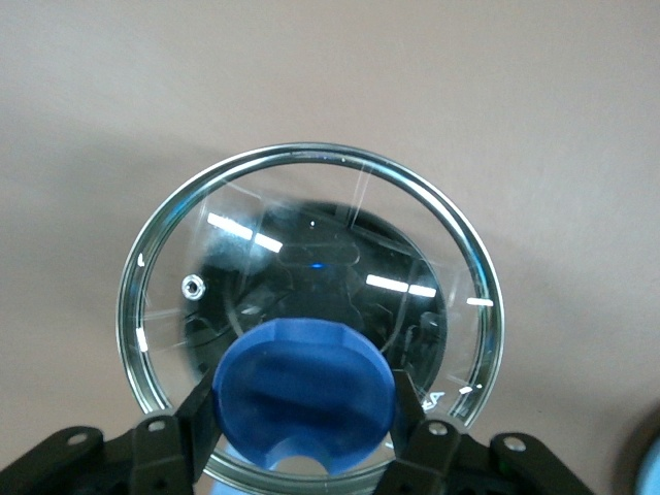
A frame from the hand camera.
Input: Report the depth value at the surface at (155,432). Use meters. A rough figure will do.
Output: around 0.11 meters
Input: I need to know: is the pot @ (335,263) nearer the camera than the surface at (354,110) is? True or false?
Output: true
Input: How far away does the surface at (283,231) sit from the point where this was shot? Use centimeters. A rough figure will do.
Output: around 24 centimeters
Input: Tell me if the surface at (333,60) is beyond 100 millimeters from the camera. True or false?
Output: true
